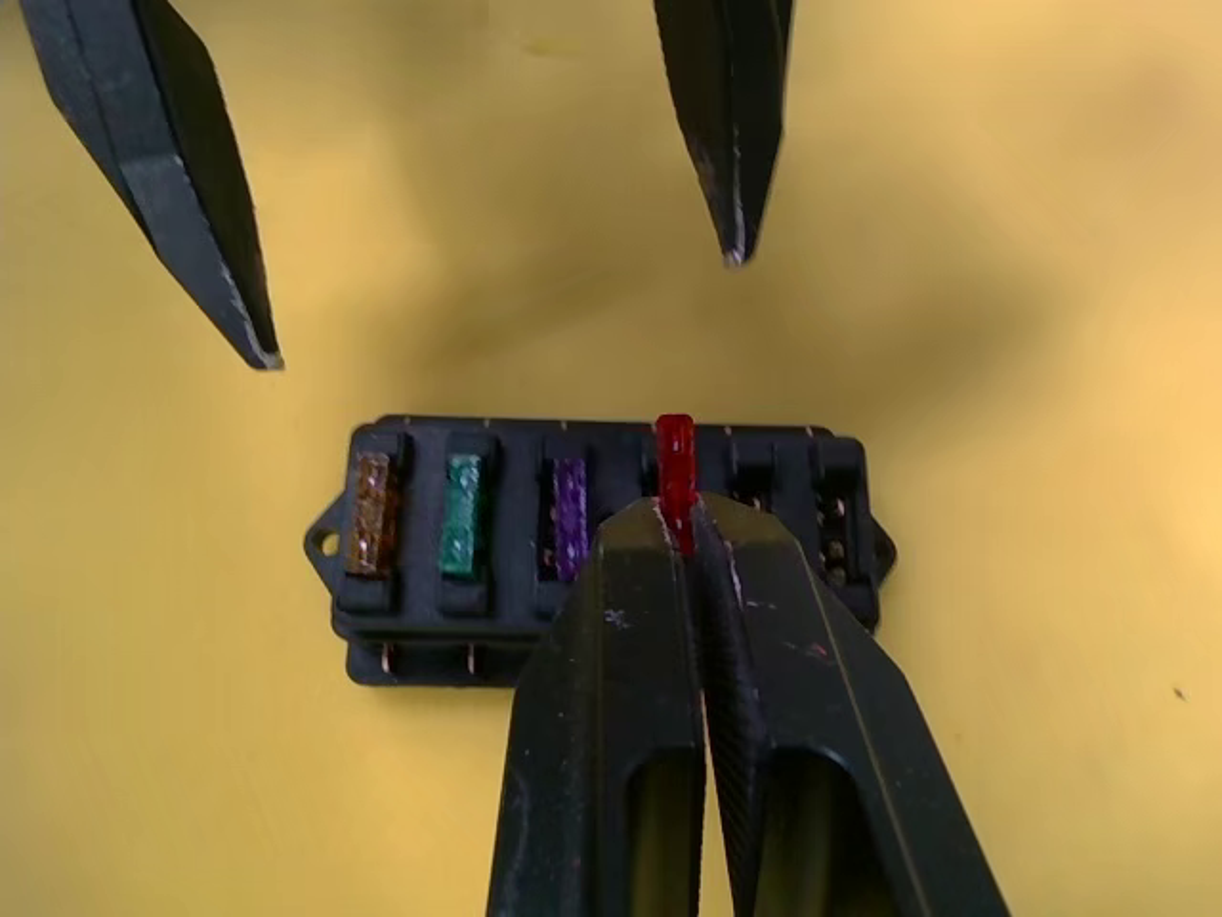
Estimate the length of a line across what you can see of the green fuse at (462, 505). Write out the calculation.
Physical size: about 2.1 cm
Edges: (457, 577), (466, 455)
Apparent size = sqrt((466 - 457)^2 + (577 - 455)^2) = 122 px
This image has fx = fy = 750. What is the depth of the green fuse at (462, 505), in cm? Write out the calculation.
Distance = focal length * physical size / apparent size = 750 * 2.1 / 122 = 12.9 cm
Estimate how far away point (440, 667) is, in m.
0.128
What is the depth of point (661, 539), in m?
0.079
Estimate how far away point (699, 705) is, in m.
0.061
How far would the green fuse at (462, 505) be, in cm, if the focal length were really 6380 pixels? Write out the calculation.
Distance = focal length * physical size / apparent size = 6380 * 2.1 / 122 = 109.8 cm
